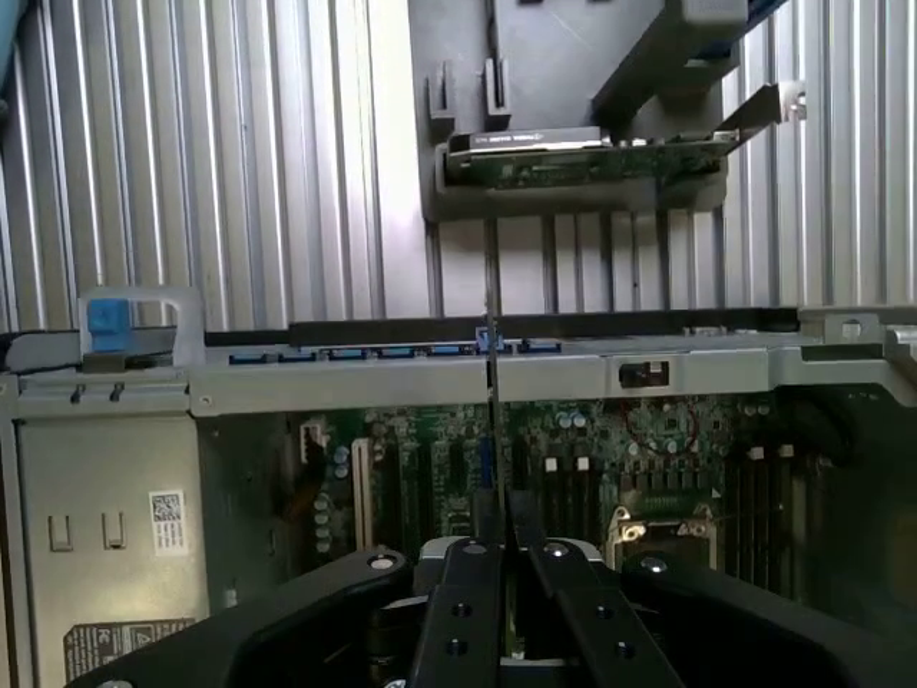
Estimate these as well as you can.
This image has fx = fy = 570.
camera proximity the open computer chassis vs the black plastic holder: the black plastic holder
